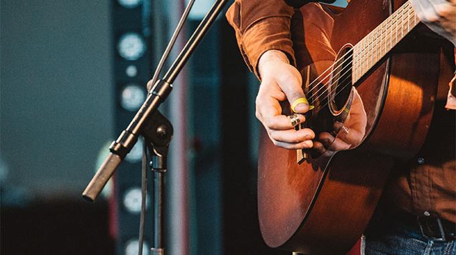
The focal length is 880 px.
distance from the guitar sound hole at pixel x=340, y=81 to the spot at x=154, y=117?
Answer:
Roughly 0.27 m.
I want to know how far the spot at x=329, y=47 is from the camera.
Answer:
Roughly 1.29 m.
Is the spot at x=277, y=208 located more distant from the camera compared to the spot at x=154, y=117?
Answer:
Yes.
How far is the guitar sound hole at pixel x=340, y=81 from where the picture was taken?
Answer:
Roughly 1.23 m.
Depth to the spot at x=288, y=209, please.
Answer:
Roughly 1.30 m.
